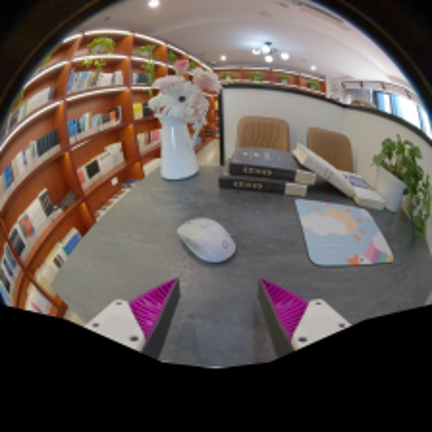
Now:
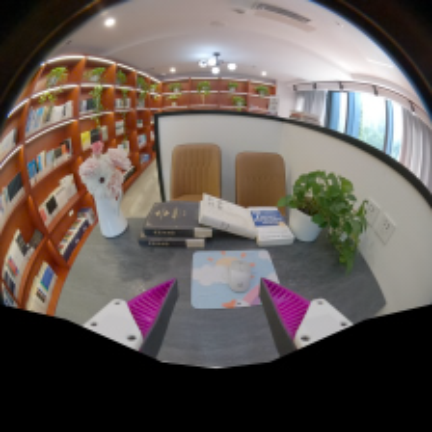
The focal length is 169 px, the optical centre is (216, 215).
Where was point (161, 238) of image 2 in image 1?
[252, 177]
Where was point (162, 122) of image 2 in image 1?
[227, 94]
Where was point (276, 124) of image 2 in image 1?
[339, 108]
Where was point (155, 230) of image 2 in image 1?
[245, 166]
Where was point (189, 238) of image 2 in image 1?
[289, 181]
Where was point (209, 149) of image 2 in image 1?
[277, 123]
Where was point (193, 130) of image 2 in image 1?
[259, 104]
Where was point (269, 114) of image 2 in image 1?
[331, 99]
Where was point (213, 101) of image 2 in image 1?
hidden
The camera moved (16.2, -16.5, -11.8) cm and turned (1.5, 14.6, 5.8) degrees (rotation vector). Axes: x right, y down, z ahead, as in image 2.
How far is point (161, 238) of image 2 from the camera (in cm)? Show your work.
In image 1: (252, 177)
Lens distortion: small
Without the rotation = (252, 177) rotated by (-1.5, -14.6, -5.8) degrees = (205, 181)
Parallax in y = 181 - 238 = -57 px
Pixels from centre = 181 - 215 = -34 px
Depth = (focal length · move down - pixels from centre · move ahead) / parallax = (169 · (-16.5) - (-34) · (-11.8)) / (-57) = (-2788.5 - 401.2) / (-57) = -3189.7 / (-57) = 56.0 cm
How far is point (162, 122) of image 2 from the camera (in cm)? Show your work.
In image 1: (227, 94)
Lens distortion: too large to triangulate
Depth by eye ≈ 125.8 cm
